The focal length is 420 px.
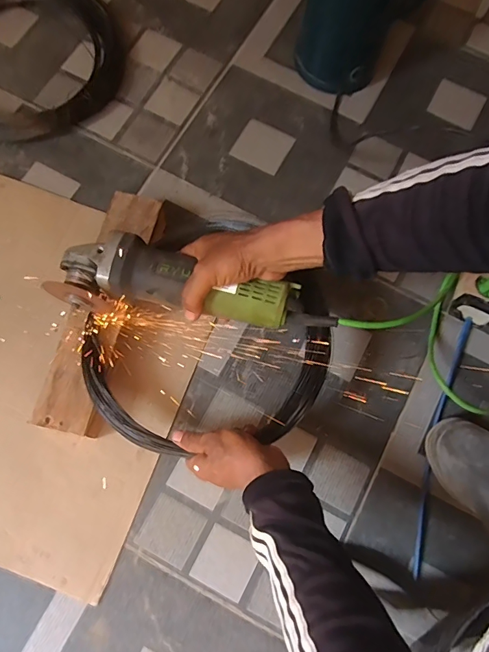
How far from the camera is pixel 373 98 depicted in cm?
78.6

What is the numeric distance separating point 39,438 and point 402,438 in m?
0.50

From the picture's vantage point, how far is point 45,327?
57.7 centimetres

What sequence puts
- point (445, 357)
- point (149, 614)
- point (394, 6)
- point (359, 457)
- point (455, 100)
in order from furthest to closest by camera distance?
1. point (455, 100)
2. point (394, 6)
3. point (445, 357)
4. point (359, 457)
5. point (149, 614)

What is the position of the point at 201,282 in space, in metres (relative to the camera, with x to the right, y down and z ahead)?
(-0.046, -0.042, 0.446)

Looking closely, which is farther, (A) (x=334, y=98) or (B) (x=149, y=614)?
(A) (x=334, y=98)

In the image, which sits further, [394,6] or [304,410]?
[394,6]

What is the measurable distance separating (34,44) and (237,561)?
36.08 inches

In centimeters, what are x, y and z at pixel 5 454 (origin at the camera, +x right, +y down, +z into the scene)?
(-32.0, 17.4, 53.9)

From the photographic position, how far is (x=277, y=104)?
2.562 ft

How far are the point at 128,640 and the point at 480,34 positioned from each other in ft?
3.80

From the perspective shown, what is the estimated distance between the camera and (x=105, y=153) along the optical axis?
72.1 cm

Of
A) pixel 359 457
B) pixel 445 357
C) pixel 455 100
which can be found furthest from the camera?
pixel 455 100

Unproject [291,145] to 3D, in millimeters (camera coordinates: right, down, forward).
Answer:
(77, -295, 753)

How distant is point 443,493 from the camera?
0.58 metres

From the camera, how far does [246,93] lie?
0.78m

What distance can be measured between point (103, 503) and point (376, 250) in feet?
1.47

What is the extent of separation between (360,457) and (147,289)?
361mm

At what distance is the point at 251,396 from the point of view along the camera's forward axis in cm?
58.7

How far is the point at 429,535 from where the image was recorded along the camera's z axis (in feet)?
1.79

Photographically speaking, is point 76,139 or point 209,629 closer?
point 209,629

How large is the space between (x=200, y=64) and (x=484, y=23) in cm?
54.8

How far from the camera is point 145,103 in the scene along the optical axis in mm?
763
